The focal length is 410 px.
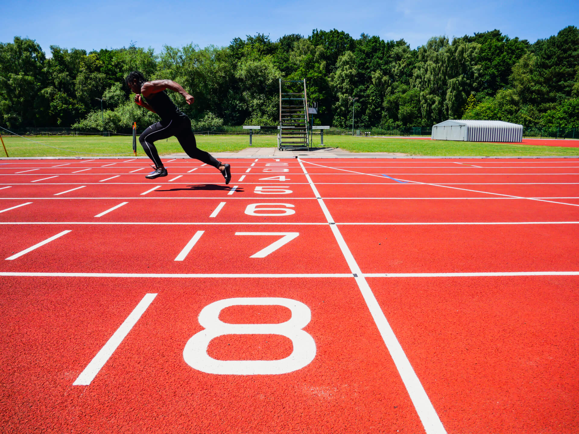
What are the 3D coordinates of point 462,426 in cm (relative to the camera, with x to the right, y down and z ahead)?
(98, 119, 232)

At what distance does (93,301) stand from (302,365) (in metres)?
2.25

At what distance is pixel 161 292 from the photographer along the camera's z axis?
415 centimetres

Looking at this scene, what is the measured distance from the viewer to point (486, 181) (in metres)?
12.5

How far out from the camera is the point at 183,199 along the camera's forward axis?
9.31 m

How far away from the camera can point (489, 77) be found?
79.9 m

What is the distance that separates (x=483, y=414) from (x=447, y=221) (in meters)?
5.29

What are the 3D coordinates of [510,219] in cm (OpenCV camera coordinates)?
(400, 5, 739)

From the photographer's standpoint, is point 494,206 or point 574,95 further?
point 574,95

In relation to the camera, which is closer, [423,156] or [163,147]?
[423,156]

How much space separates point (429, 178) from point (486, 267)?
28.5 ft

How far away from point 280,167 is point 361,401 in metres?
14.4

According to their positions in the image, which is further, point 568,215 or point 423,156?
point 423,156

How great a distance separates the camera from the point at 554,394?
2.60 metres

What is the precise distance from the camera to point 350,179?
502 inches

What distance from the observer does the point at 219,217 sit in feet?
24.5

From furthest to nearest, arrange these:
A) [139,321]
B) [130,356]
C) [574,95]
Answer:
1. [574,95]
2. [139,321]
3. [130,356]

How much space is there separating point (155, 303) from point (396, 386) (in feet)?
7.66

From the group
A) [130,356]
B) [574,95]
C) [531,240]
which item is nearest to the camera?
[130,356]

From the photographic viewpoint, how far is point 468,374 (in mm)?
2797

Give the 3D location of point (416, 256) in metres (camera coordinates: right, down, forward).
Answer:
(1.66, 0.52, 5.34)

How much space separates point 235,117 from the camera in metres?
72.4

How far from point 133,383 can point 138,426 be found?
42cm
